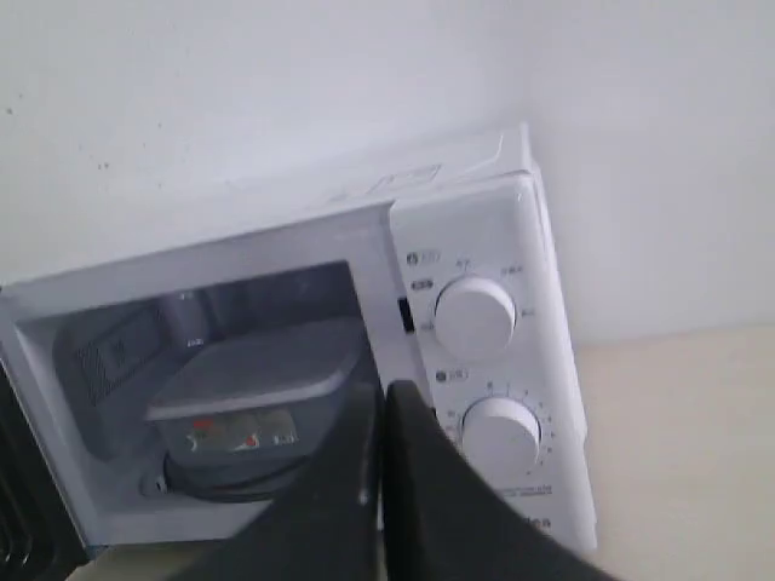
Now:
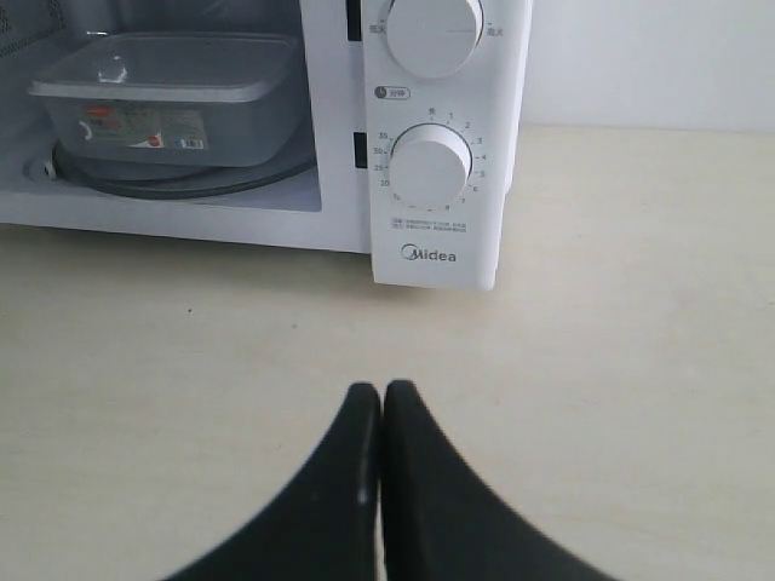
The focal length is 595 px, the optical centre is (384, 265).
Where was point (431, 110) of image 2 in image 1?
[490, 385]
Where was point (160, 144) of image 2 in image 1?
[256, 444]
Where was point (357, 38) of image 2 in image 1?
[412, 330]
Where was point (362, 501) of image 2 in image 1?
on the gripper
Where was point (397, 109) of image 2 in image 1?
[459, 388]
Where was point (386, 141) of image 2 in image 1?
[455, 418]
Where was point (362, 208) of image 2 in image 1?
hidden
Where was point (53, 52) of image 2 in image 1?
[163, 370]
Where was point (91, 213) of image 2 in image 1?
[198, 522]
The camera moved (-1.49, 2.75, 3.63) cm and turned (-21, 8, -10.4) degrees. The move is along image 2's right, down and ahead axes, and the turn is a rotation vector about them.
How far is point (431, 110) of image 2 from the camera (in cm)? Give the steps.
In image 1: (490, 385)
Lens distortion: small
With the camera's turn undone = (490, 385) rotated by (21, -8, 10.4) degrees = (402, 174)
Disparity in y = 174 - 110 = 64 px
Pixels from centre = 174 - 265 = -91 px
Depth = (focal length * move down - pixels from centre * move ahead) / disparity = (595 * 2.75 - (-91) * 3.63) / 64 = (1636.25 - (-330.33)) / 64 = 1966.58 / 64 = 30.7 cm
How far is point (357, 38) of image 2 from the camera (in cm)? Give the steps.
In image 1: (412, 330)
Lens distortion: small
With the camera's turn undone = (412, 330) rotated by (21, -8, 10.4) degrees = (336, 105)
Disparity in y = 105 - 38 = 67 px
Pixels from centre = 105 - 265 = -160 px
Depth = (focal length * move down - pixels from centre * move ahead) / disparity = (595 * 2.75 - (-160) * 3.63) / 67 = (1636.25 - (-580.8)) / 67 = 2217.05 / 67 = 33.1 cm
